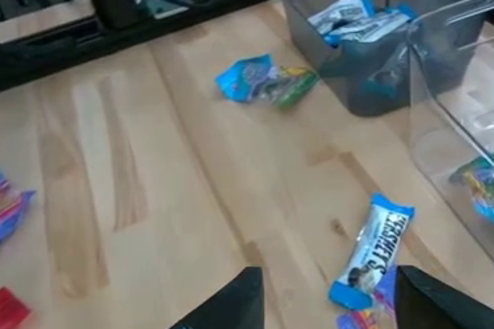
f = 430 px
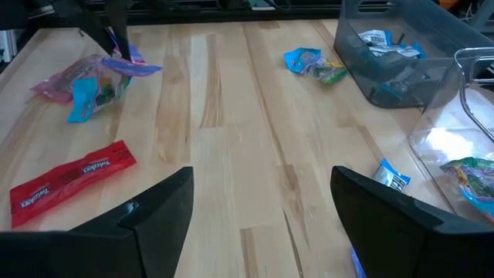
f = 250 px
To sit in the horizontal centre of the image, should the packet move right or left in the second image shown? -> right
